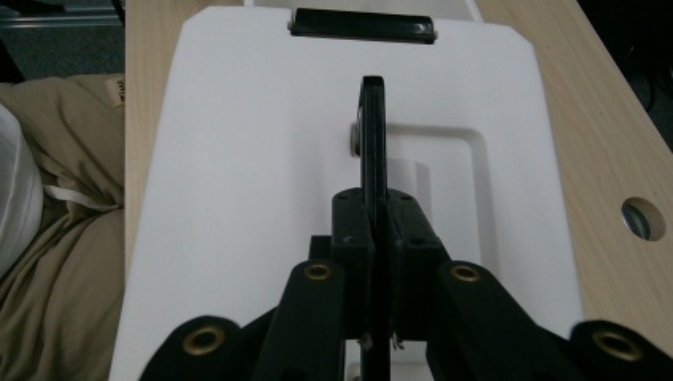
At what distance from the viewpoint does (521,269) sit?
0.17 m

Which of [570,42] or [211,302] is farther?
[570,42]

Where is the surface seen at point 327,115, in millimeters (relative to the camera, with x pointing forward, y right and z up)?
(185, -4, 40)

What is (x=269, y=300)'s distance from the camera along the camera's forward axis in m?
0.15

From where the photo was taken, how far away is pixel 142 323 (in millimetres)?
144

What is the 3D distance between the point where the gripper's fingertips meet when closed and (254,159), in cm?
8.3

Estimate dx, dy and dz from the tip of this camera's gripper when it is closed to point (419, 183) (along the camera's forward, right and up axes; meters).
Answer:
(0.072, 0.036, 0.010)

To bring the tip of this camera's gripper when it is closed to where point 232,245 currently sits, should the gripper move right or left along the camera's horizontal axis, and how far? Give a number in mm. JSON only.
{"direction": "left", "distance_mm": 58}

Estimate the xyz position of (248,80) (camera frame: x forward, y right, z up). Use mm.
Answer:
(189, -48, 61)

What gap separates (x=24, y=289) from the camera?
35.5 cm

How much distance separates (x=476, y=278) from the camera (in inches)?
2.68

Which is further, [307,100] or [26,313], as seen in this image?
[26,313]

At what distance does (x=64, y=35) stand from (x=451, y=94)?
4.809ft

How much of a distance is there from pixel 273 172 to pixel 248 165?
0.52 inches

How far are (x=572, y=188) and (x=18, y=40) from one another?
1.60 meters

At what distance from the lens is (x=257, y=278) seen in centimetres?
15.9

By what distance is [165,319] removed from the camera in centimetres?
14.6

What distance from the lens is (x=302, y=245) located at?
0.17m

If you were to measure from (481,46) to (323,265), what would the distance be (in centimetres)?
19.1

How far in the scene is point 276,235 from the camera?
16.5 cm

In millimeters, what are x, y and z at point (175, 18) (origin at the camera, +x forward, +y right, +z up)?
(407, -191, 205)

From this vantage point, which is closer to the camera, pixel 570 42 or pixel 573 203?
pixel 573 203

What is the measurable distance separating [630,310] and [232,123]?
405 millimetres

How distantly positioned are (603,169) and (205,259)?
17.39 inches

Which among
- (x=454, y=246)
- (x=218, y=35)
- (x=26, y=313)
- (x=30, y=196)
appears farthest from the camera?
(x=30, y=196)

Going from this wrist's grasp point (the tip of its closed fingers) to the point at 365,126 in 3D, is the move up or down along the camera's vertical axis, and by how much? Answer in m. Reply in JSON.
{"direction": "up", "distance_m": 0.028}

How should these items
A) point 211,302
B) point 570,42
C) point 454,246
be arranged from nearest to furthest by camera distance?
point 211,302 → point 454,246 → point 570,42
